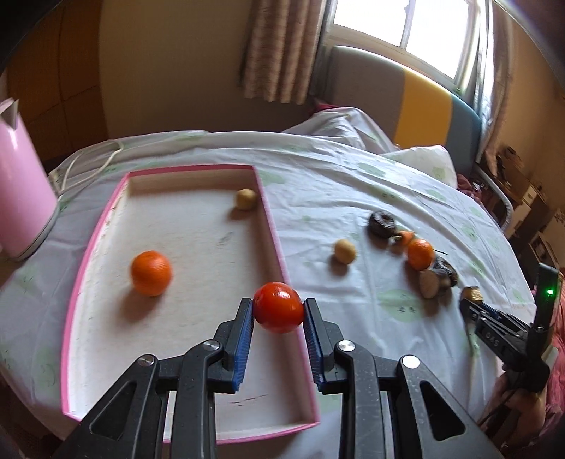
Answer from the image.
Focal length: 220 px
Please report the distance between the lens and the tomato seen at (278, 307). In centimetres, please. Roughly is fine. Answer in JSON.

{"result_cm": 11}

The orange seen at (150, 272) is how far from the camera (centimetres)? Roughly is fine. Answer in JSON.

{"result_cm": 15}

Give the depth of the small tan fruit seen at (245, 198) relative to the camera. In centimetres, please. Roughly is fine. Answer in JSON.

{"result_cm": 25}

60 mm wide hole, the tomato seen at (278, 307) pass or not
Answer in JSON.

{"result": true}

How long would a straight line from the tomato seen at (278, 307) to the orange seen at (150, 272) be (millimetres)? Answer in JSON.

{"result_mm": 111}

